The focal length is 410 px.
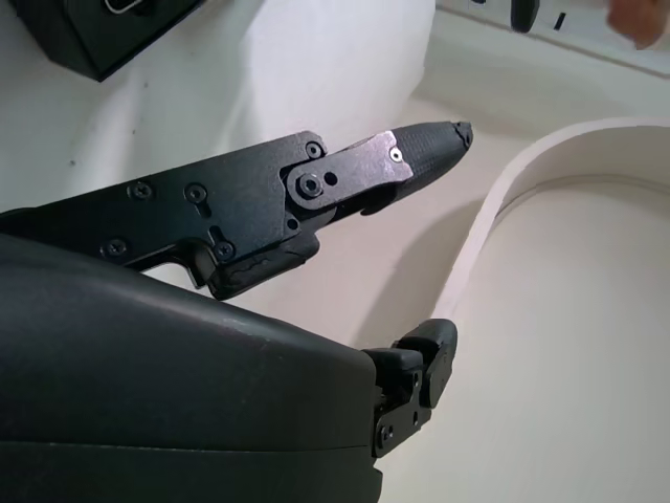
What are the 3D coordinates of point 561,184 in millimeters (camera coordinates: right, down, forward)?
(619, -192, 1162)

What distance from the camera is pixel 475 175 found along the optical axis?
1.178 m

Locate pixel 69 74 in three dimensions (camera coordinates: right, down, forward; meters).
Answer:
(-0.156, -0.101, 0.232)

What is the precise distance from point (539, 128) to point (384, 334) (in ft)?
2.795

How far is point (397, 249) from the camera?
41.07 inches

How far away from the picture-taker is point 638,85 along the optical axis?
4.645 feet

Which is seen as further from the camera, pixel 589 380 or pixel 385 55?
pixel 589 380

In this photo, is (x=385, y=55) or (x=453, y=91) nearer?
(x=385, y=55)

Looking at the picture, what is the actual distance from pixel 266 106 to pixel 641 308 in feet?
3.227

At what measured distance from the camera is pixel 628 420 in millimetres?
820

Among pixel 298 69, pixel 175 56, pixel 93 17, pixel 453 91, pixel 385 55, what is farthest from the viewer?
pixel 453 91

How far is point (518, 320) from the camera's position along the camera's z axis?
36.95 inches

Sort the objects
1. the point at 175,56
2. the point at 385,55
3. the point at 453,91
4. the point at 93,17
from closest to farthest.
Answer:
the point at 93,17 → the point at 175,56 → the point at 385,55 → the point at 453,91

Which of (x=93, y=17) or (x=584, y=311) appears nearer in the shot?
(x=93, y=17)

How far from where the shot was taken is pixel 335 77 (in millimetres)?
551

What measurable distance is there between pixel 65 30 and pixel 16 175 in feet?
0.296

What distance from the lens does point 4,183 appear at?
0.225 metres

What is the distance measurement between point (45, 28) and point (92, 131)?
0.073 metres

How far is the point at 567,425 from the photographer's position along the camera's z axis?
81.4cm

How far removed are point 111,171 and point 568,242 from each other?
1.078 metres

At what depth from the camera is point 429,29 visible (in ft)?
2.813

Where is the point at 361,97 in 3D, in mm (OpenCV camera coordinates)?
(29, -253, 674)

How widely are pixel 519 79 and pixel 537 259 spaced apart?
723 millimetres
